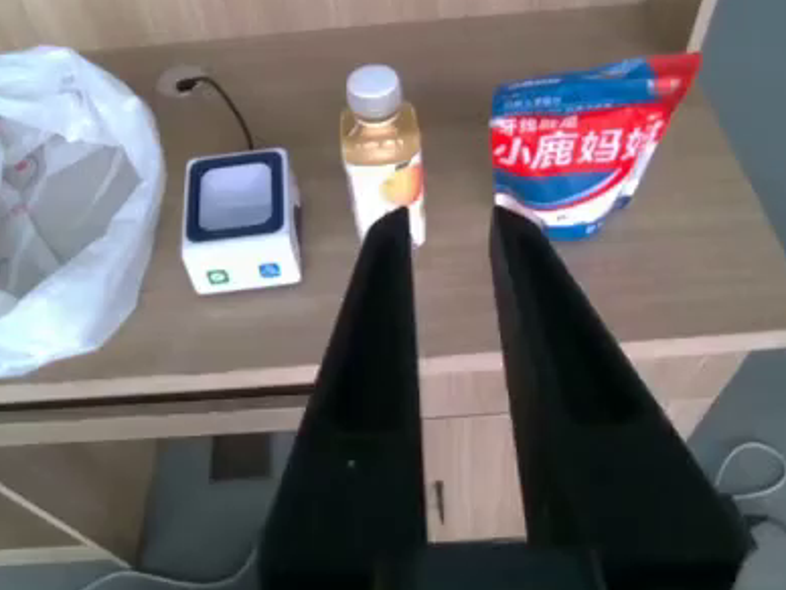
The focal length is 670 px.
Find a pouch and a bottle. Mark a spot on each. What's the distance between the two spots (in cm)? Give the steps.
Pouch: pixel (582, 144), depth ≈ 53.7 cm
Bottle: pixel (379, 144), depth ≈ 49.9 cm
Offset across the image ≈ 16.3 cm
Depth offset = 53.7 − 49.9 = 3.8 cm
Distance = √(offset across the image² + depth offset²) = √(16.3² + 3.8²) = 16.7 cm
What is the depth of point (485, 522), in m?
0.96
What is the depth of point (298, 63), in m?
0.80
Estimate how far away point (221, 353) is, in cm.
56.2
